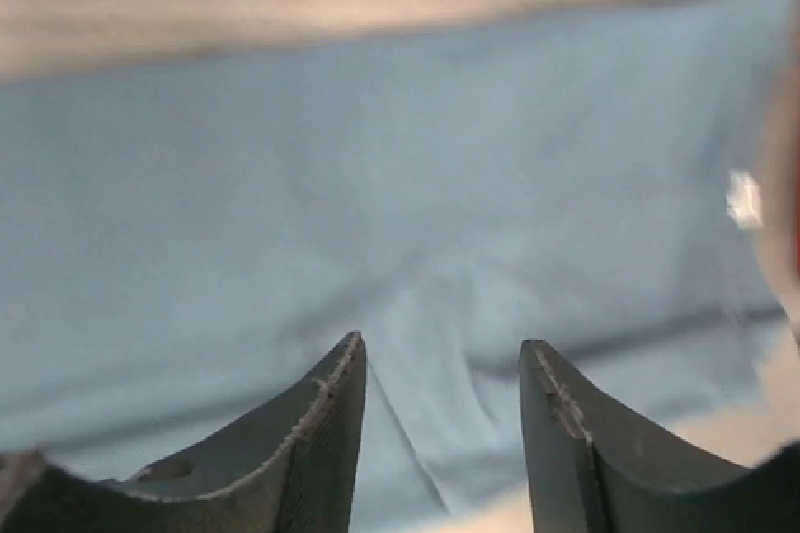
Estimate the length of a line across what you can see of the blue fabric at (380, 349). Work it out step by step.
Physical span ≈ 23.3 cm
Edge pixels: (340, 45), (404, 529)
Span in pixels = sqrt((404 - 340)^2 + (529 - 45)^2) = 488 px
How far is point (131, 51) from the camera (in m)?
0.231
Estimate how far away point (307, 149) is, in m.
0.264
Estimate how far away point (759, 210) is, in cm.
38.2
